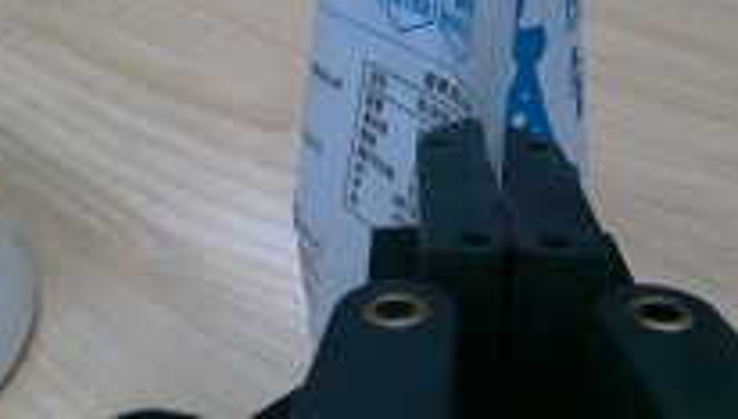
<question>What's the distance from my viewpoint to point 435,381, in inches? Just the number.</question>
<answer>2.6</answer>
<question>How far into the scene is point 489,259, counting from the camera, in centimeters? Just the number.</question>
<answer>8.1</answer>
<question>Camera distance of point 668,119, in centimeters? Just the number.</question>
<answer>26.3</answer>
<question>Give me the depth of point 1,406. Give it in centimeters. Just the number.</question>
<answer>21.5</answer>
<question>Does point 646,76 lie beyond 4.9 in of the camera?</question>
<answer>yes</answer>
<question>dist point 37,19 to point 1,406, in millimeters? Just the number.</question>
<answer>168</answer>
